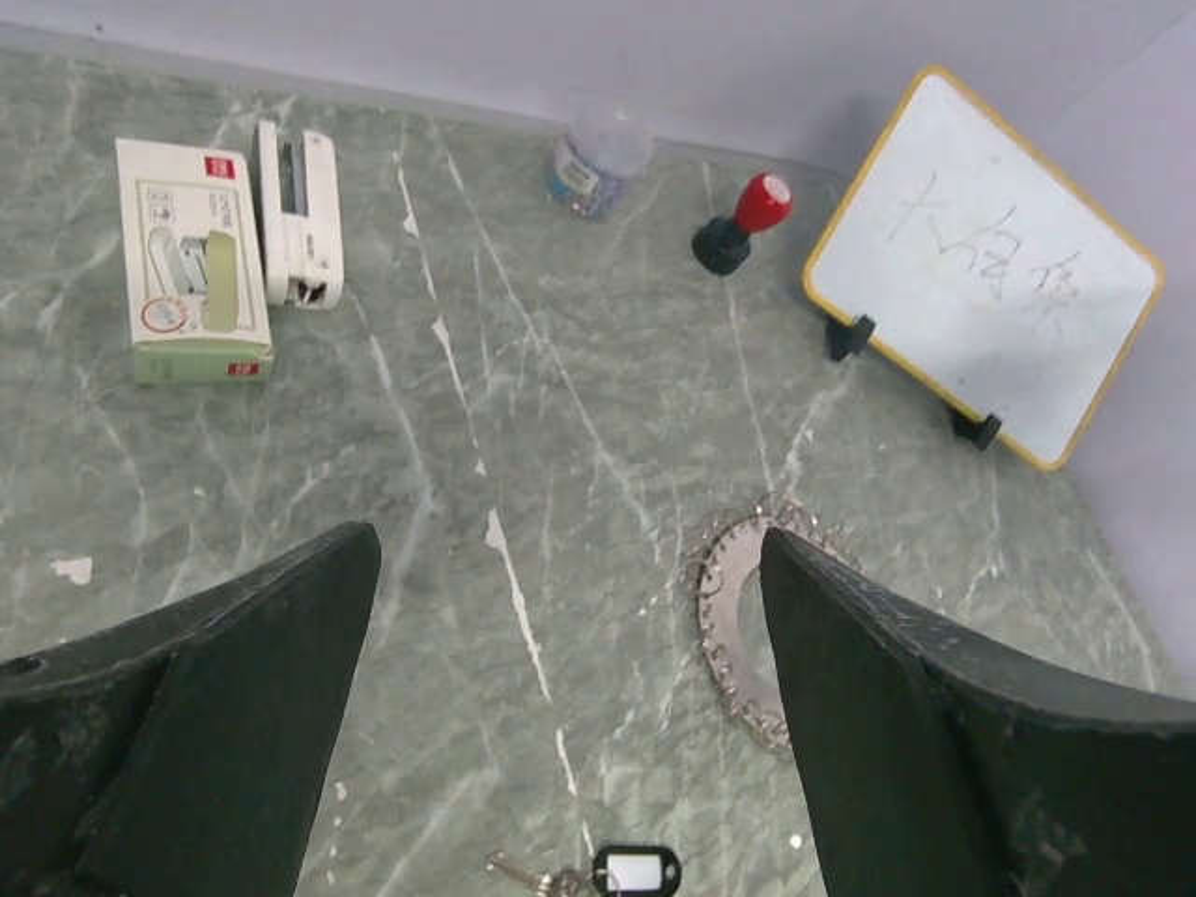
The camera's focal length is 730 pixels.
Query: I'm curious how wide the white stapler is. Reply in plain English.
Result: It's about 3.9 centimetres across.
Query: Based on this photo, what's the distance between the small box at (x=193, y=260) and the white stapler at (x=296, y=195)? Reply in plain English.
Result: Around 7.8 centimetres.
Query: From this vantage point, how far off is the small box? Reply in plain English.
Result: 31.7 centimetres.
